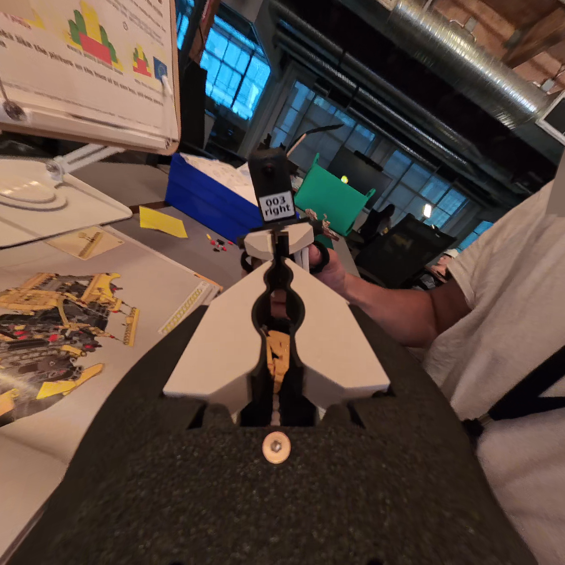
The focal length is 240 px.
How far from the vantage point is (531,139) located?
299.9 centimetres

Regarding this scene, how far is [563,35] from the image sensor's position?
2.24 m

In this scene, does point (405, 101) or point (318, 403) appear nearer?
point (318, 403)

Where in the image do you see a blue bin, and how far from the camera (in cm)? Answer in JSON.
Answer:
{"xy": [208, 195], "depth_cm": 49.6}

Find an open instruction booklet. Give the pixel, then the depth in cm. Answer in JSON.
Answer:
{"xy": [61, 321], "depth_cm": 19.1}

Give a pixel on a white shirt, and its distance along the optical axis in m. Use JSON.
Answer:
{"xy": [489, 305], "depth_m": 0.316}

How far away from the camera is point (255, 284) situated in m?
0.11

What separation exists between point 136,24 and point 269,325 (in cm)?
39.9

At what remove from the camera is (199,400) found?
0.06m

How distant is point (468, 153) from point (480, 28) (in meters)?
2.33

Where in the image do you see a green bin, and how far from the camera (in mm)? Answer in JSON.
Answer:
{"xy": [330, 195], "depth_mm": 1398}

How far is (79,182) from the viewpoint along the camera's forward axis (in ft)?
1.31

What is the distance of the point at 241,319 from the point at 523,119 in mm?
4431

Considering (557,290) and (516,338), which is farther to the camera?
(516,338)

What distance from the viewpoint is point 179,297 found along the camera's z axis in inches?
12.11

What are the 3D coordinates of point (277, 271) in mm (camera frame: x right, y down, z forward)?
(-3, -6, 138)

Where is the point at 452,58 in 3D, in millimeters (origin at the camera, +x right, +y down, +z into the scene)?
(1897, -2502, 2647)

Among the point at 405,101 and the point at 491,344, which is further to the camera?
the point at 405,101

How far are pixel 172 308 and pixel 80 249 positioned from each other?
0.13m

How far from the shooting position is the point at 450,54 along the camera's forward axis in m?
2.63

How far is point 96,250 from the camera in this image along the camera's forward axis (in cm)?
29.6
